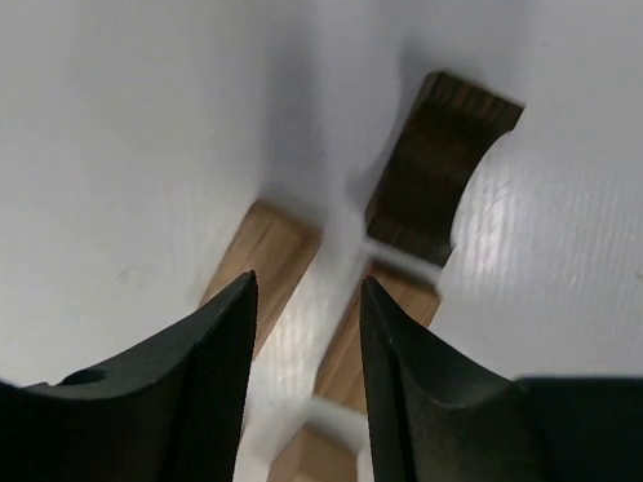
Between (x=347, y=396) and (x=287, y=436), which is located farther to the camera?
(x=287, y=436)

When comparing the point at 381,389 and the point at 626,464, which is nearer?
the point at 626,464

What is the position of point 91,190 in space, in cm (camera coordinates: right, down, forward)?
(-9.3, -2.0, 20.3)

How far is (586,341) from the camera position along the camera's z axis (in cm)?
20.8

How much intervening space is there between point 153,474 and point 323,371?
14.8cm

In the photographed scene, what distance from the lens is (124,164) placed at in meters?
0.199

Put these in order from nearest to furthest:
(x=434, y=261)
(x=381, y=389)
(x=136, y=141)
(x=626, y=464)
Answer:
(x=626, y=464)
(x=381, y=389)
(x=434, y=261)
(x=136, y=141)

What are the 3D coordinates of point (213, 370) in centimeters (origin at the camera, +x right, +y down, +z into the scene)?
(-2.0, 2.4, 9.6)

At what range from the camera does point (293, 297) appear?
8.30 inches

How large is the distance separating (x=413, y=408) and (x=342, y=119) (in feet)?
0.482

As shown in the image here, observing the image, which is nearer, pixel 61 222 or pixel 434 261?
pixel 434 261

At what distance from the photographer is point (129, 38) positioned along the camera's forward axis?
0.185 meters

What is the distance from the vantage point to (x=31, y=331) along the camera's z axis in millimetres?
223

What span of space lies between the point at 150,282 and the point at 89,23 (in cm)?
10.3

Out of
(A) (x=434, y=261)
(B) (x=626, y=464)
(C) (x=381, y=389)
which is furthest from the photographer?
(A) (x=434, y=261)

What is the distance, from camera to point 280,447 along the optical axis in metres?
0.232

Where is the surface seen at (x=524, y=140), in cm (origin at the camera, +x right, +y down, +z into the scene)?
(7.6, -3.8, 18.7)

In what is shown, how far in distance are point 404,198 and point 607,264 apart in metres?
0.091

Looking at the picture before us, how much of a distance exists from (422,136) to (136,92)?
0.357 feet

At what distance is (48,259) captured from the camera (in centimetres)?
21.3

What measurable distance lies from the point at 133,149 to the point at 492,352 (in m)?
0.168

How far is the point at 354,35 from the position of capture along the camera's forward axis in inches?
7.09

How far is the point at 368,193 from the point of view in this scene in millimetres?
196
